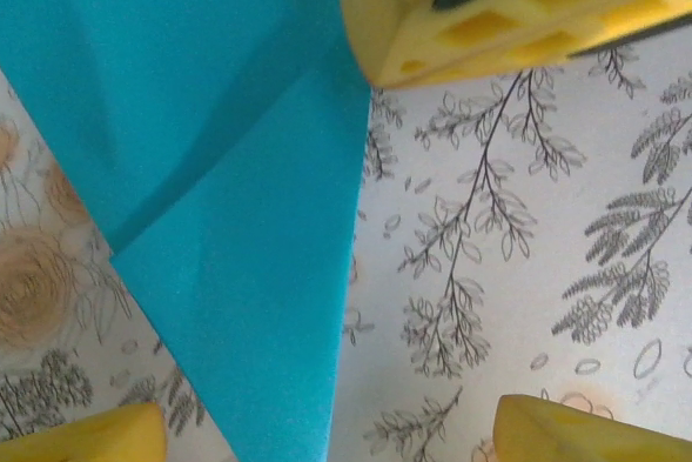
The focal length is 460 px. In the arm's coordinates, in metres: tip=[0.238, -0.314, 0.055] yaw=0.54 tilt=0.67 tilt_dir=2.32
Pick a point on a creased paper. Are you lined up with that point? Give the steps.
Creased paper: at (235, 207)
Where the gripper would land if lowered straight down: (350, 401)
Gap right in the image ≈ -0.031 m
Gap up in the image ≈ 0.056 m
Image right, in the arm's axes = (cos(yaw), sin(yaw)) = (cos(0.54), sin(0.54)) = (0.858, 0.514)
Image up, in the arm's axes = (-sin(yaw), cos(yaw)) = (-0.514, 0.858)
Move = gap right · image right + gap up · image up = -0.031 · (0.858, 0.514) + 0.056 · (-0.514, 0.858) = (-0.055, 0.032) m
Target = tip + move = (0.238, -0.314) + (-0.055, 0.032) = (0.183, -0.282) m
Length of the move = √((-0.055)² + 0.032²) = 0.064 m
Lined up (within 0.02 m)? 0.064 ≥ 0.02, so no
